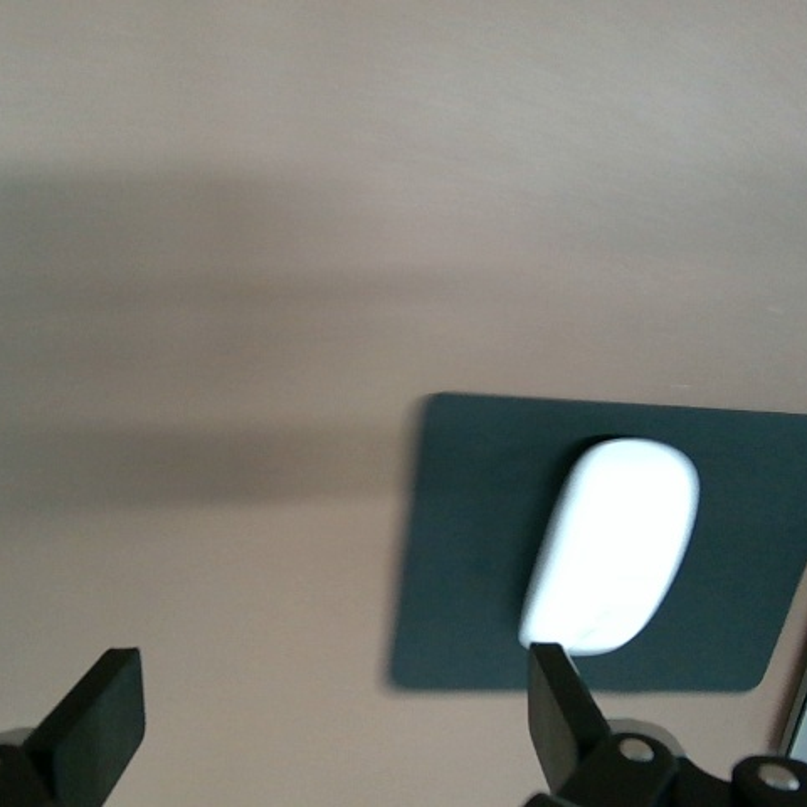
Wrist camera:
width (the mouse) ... 6.3 centimetres.
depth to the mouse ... 27.4 centimetres.
